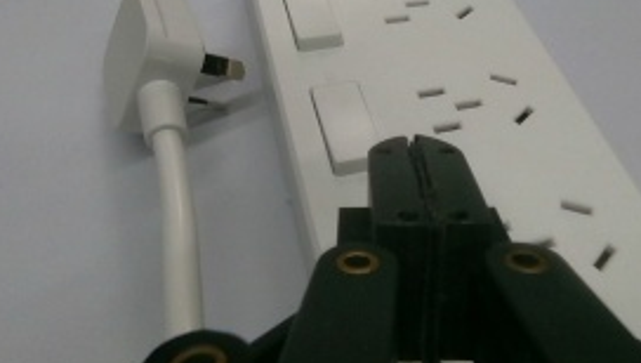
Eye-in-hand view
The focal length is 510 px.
point [491, 15] depth: 6.3 inches
point [213, 312] depth: 5.3 inches
point [408, 305] depth: 3.1 inches
point [34, 57] depth: 7.1 inches
